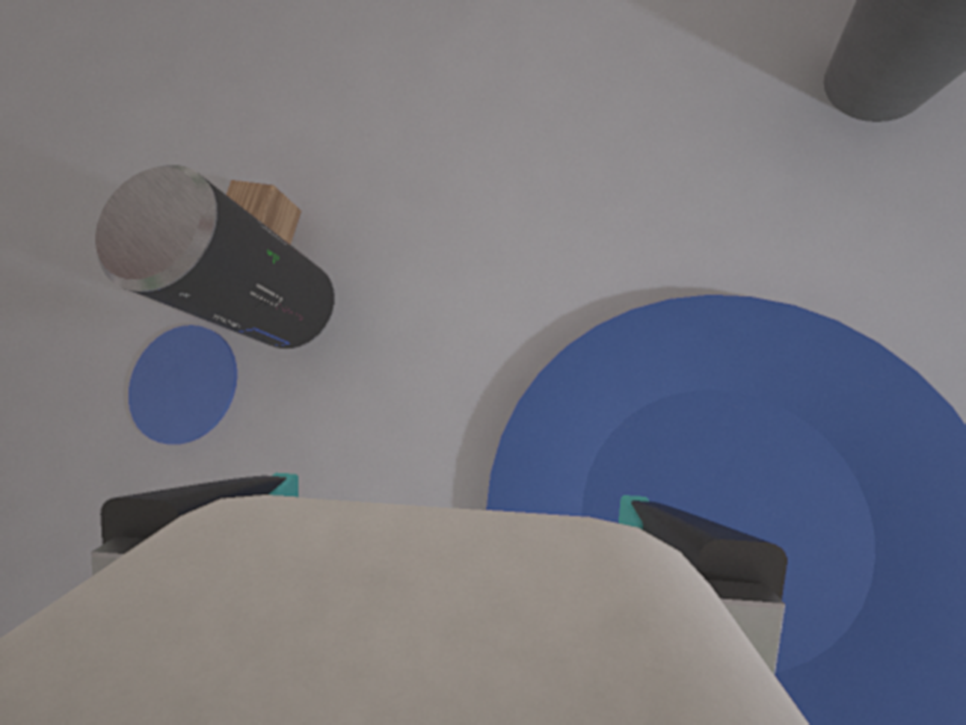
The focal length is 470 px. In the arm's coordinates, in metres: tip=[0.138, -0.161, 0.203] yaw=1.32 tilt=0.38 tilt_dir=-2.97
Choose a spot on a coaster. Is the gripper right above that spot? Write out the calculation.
Coaster: pixel (183, 384)
Going straight down, the gripper lands at: (519, 480)
Gap right in the image ≈ -0.247 m
Gap up in the image ≈ 0.050 m
Image right, in the arm's axes = (cos(yaw), sin(yaw)) = (cos(1.32), sin(1.32)) = (0.248, 0.969)
Image up, in the arm's axes = (-sin(yaw), cos(yaw)) = (-0.969, 0.248)
Move = gap right × image right + gap up × image up = -0.247 × (0.248, 0.969) + 0.050 × (-0.969, 0.248) = (-0.110, -0.227) m
New position = tip + move = (0.138, -0.161) + (-0.110, -0.227) = (0.028, -0.388) m
Distance to move = √((-0.110)² + (-0.227)²) = 0.252 m
Lined up (within 0.02 m)? 0.252 ≥ 0.02, so no
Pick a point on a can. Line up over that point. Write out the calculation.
Can: pixel (210, 259)
Going straight down, the gripper lands at: (519, 480)
Gap right in the image ≈ -0.140 m
Gap up in the image ≈ 0.095 m
Image right, in the arm's axes = (cos(yaw), sin(yaw)) = (cos(1.32), sin(1.32)) = (0.248, 0.969)
Image up, in the arm's axes = (-sin(yaw), cos(yaw)) = (-0.969, 0.248)
Move = gap right × image right + gap up × image up = -0.140 × (0.248, 0.969) + 0.095 × (-0.969, 0.248) = (-0.127, -0.112) m
New position = tip + move = (0.138, -0.161) + (-0.127, -0.112) = (0.011, -0.273) m
Distance to move = √((-0.127)² + (-0.112)²) = 0.169 m
Lined up to begin with (within 0.02 m)? 0.169 ≥ 0.02, so no
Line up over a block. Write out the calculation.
Block: pixel (267, 206)
Going straight down, the gripper lands at: (519, 480)
Gap right in the image ≈ -0.178 m
Gap up in the image ≈ 0.171 m
Image right, in the arm's axes = (cos(yaw), sin(yaw)) = (cos(1.32), sin(1.32)) = (0.248, 0.969)
Image up, in the arm's axes = (-sin(yaw), cos(yaw)) = (-0.969, 0.248)
Move = gap right × image right + gap up × image up = -0.178 × (0.248, 0.969) + 0.171 × (-0.969, 0.248) = (-0.210, -0.130) m
New position = tip + move = (0.138, -0.161) + (-0.210, -0.130) = (-0.072, -0.291) m
Distance to move = √((-0.210)² + (-0.130)²) = 0.247 m
Lined up to begin with (within 0.02 m)? 0.247 ≥ 0.02, so no
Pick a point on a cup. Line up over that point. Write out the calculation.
Cup: pixel (895, 56)
Going straight down, the gripper lands at: (519, 480)
Gap right in the image ≈ 0.190 m
Gap up in the image ≈ 0.227 m
Image right, in the arm's axes = (cos(yaw), sin(yaw)) = (cos(1.32), sin(1.32)) = (0.248, 0.969)
Image up, in the arm's axes = (-sin(yaw), cos(yaw)) = (-0.969, 0.248)
Move = gap right × image right + gap up × image up = 0.190 × (0.248, 0.969) + 0.227 × (-0.969, 0.248) = (-0.173, 0.240) m
New position = tip + move = (0.138, -0.161) + (-0.173, 0.240) = (-0.035, 0.079) m
Distance to move = √((-0.173)² + 0.240²) = 0.296 m
Lined up to begin with (within 0.02 m)? 0.296 ≥ 0.02, so no
